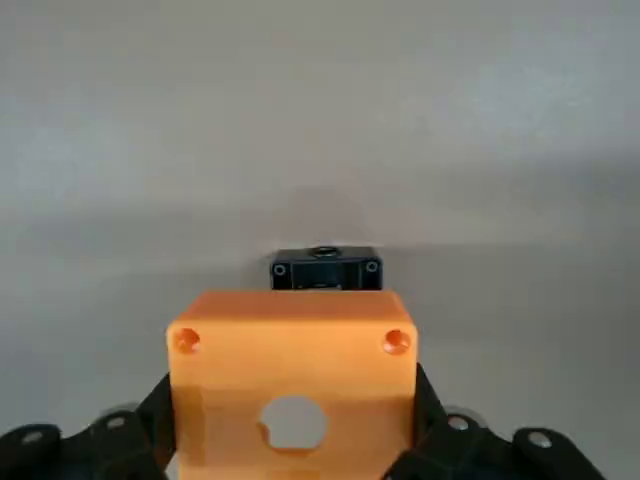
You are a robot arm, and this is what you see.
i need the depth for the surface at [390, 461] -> 121 millimeters
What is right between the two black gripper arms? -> an orange plastic box
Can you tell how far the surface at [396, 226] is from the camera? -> 267 millimeters
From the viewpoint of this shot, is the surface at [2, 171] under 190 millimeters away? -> no
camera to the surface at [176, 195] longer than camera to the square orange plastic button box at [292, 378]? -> yes
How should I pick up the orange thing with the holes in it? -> Grip it evenly by its two opposite sides and don't squeeze too hard.
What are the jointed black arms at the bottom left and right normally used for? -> gripping and holding things
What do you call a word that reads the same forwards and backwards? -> a palindrome
